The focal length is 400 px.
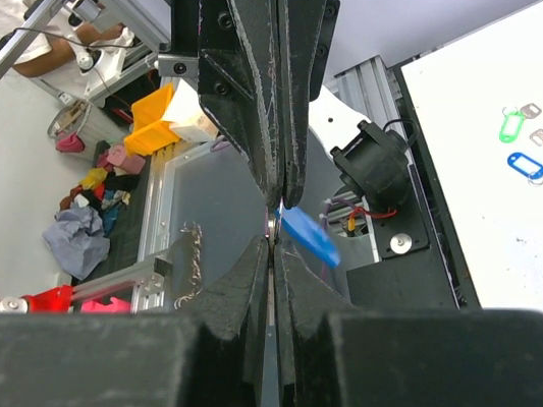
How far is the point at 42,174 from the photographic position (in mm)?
2466

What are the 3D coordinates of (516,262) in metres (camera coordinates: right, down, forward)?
(0.290, 0.069, 0.467)

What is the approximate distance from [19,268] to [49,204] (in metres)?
0.443

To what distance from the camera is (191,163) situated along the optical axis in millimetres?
907

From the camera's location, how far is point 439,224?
1.795ft

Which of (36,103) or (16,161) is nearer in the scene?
(16,161)

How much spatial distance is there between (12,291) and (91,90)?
134.5cm

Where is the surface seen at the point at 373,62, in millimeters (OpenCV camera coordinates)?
(190, -263, 736)

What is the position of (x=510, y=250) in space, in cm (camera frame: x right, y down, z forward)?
(28.9, 5.7, 47.6)

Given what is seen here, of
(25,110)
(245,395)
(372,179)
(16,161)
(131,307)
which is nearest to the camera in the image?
(245,395)

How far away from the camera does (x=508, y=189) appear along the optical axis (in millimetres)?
507

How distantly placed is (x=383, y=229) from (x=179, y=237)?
416 millimetres

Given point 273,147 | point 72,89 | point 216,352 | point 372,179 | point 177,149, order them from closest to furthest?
1. point 216,352
2. point 273,147
3. point 372,179
4. point 177,149
5. point 72,89

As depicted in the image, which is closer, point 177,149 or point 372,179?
point 372,179

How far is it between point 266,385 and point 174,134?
60.7 centimetres

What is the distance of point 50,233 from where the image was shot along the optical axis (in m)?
2.314

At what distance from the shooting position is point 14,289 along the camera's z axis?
2.102 m

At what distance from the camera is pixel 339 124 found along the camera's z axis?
1.617ft

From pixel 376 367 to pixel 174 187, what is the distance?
2.959 feet

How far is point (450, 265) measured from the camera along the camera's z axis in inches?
20.18

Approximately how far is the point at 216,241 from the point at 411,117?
405 mm

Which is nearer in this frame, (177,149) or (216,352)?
(216,352)

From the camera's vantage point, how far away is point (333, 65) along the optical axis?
75.5cm
